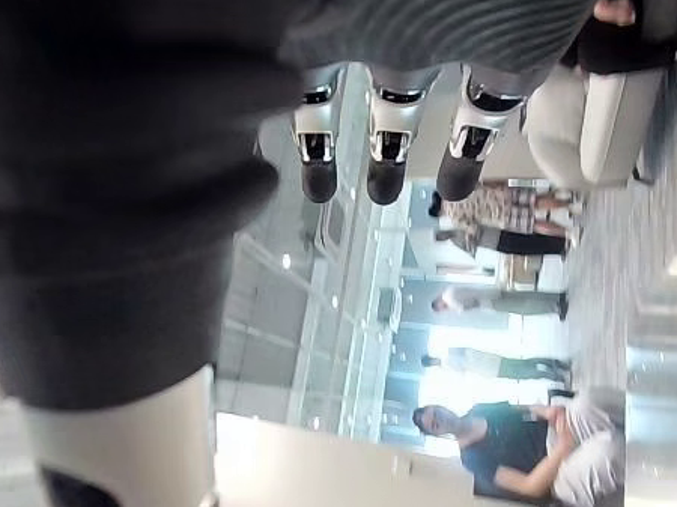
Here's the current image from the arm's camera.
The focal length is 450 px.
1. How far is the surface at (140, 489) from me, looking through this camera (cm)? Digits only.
7.3
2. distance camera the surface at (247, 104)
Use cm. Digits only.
6.4
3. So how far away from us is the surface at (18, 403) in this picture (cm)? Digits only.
6.8
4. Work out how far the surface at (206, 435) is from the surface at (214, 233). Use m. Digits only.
0.038
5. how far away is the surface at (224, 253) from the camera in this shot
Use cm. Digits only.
7.3
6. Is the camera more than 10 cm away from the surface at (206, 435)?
No
